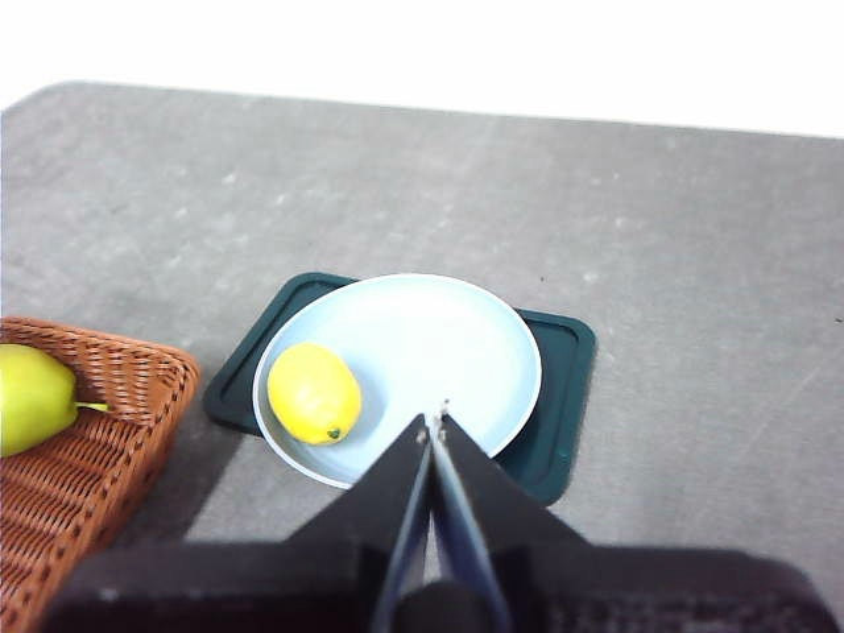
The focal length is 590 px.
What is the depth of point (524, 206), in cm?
59.7
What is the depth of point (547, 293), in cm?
50.4
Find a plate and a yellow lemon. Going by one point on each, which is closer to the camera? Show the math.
Plate: at (423, 342), depth ≈ 45.7 cm
Yellow lemon: at (311, 388), depth ≈ 37.0 cm
Depths: 37.0 < 45.7
Answer: yellow lemon
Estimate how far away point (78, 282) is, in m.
0.560
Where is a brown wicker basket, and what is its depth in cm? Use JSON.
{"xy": [74, 487], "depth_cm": 38.9}
